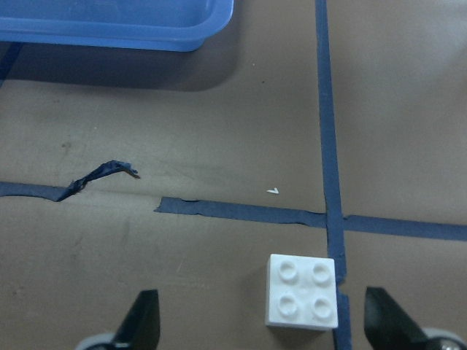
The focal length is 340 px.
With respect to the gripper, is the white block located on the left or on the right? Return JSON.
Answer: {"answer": "right"}
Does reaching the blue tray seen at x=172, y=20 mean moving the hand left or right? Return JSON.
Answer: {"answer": "left"}
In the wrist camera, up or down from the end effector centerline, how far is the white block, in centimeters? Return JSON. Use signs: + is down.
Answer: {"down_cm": -0.6}
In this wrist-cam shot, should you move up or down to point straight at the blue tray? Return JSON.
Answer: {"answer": "up"}
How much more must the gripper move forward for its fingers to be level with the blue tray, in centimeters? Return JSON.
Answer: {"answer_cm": 14.1}
